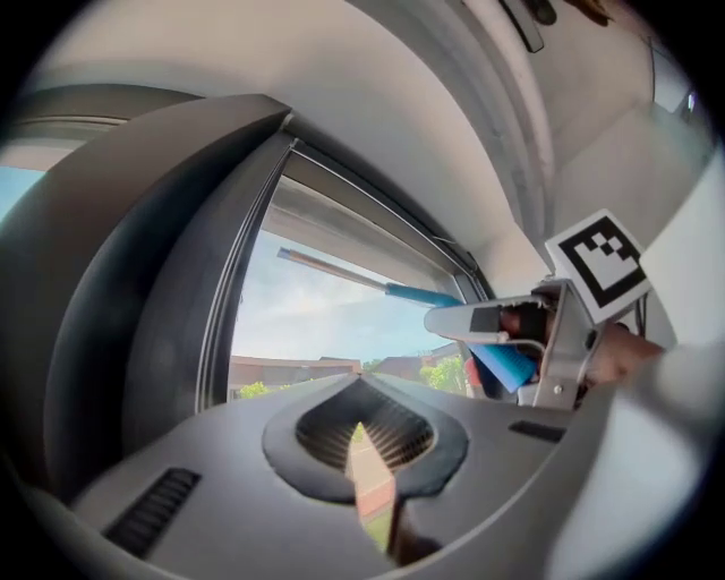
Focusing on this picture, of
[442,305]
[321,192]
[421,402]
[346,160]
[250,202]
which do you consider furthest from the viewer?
[321,192]

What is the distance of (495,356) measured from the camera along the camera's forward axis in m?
0.109

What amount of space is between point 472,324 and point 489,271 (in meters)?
0.752

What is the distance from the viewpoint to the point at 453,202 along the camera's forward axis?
0.501 m

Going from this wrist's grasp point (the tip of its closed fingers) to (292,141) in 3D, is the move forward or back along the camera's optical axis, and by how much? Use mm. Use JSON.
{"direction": "forward", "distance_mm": 100}

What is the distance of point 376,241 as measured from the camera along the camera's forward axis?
0.496m

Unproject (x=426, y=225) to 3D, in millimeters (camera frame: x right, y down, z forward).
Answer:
(182, -167, 423)

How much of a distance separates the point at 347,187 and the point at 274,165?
0.205m

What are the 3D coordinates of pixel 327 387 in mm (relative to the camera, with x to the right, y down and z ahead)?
(-16, 54, 84)

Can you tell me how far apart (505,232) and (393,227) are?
0.609m

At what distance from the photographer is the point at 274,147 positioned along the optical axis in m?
0.169

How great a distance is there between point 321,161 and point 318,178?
0.076 meters

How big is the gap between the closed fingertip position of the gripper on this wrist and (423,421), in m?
0.056

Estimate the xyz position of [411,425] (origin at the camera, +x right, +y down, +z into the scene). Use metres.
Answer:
(0.024, 0.061, 0.062)

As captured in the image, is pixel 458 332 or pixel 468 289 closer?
pixel 458 332

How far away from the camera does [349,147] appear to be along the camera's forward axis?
340 mm

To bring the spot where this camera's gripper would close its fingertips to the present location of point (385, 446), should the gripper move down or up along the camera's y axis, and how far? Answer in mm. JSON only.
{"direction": "down", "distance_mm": 35}

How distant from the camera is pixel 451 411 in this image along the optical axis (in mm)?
59

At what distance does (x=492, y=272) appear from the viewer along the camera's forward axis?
65.2 cm

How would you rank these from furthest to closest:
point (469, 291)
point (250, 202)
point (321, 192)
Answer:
point (469, 291) > point (321, 192) > point (250, 202)

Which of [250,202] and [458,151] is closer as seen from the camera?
[250,202]

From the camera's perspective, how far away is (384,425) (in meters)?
0.077

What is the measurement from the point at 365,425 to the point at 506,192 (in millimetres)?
789

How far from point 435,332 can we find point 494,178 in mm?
617

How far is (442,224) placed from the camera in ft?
1.916

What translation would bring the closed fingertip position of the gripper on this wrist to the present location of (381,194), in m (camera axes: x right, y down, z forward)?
(0.039, -0.246, 0.211)

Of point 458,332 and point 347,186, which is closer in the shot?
point 458,332
